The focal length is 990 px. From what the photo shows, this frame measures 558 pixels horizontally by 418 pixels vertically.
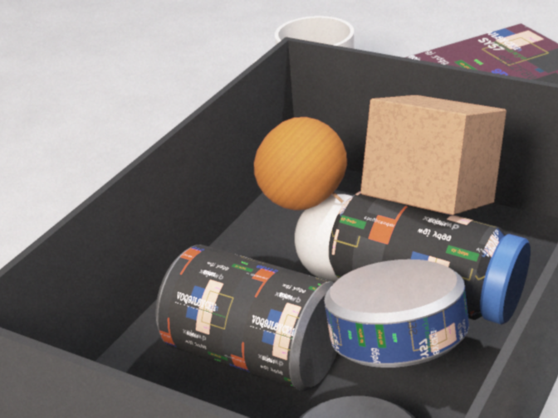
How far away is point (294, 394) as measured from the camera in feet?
2.168

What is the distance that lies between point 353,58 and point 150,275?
248 mm

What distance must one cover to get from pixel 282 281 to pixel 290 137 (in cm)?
11.1

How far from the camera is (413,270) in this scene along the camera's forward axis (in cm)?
61.4

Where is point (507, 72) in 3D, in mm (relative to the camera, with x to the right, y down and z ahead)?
(227, -136, 979)

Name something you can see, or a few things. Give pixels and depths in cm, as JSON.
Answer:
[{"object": "box", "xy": [433, 153], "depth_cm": 63.7}, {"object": "jar", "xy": [438, 241], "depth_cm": 63.3}, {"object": "can", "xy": [247, 316], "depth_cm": 63.4}]

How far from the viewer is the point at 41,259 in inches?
24.66

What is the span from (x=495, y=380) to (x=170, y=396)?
0.536ft

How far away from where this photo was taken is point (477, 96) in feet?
2.562

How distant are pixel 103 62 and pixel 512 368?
0.717 meters

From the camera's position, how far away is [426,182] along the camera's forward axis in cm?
64.3

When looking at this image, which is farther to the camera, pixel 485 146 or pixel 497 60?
pixel 497 60

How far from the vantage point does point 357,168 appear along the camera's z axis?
0.881 m

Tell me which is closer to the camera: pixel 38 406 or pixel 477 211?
pixel 38 406

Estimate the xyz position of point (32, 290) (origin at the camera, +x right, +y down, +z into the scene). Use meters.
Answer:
(-0.154, 0.051, 0.626)

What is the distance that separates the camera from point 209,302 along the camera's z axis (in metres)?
0.647

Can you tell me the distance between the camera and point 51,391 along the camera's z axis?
1.826ft

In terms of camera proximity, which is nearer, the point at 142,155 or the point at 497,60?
the point at 142,155
